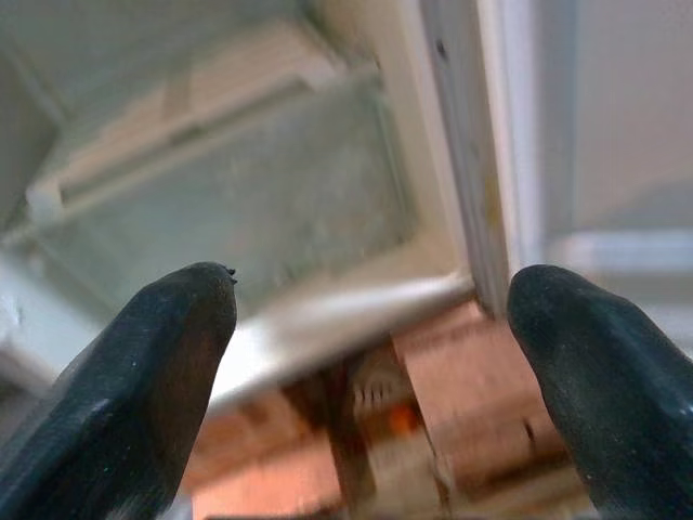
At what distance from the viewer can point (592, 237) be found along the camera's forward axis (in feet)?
0.919

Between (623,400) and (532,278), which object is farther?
(532,278)

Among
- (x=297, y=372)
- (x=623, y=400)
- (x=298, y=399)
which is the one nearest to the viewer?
(x=623, y=400)

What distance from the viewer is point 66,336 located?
43.1cm

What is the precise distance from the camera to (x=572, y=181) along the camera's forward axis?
0.278 meters

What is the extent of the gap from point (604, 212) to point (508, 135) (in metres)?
0.107

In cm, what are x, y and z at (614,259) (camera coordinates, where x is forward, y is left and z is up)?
(27.7, -16.7, 0.0)

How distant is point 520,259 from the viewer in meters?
0.298

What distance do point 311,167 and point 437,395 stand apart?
0.894ft

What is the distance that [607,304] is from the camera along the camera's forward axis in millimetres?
72

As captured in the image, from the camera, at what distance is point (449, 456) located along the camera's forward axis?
19.29 inches

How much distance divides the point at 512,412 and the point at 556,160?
0.975ft

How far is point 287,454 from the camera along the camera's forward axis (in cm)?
60.4

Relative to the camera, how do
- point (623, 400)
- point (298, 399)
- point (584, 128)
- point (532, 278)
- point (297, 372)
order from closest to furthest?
1. point (623, 400)
2. point (532, 278)
3. point (584, 128)
4. point (297, 372)
5. point (298, 399)

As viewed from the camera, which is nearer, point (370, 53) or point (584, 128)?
point (584, 128)

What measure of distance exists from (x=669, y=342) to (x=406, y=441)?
61.5 centimetres

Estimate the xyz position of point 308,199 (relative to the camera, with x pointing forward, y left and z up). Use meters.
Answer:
(0.480, 0.044, 0.065)

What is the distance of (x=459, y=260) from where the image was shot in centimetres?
47.7

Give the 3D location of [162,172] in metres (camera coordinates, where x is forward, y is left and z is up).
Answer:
(0.413, 0.173, 0.081)

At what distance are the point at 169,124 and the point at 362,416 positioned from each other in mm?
490

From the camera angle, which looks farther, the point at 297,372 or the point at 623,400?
the point at 297,372

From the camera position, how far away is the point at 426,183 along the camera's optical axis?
455 mm

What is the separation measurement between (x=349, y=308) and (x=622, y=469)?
447mm
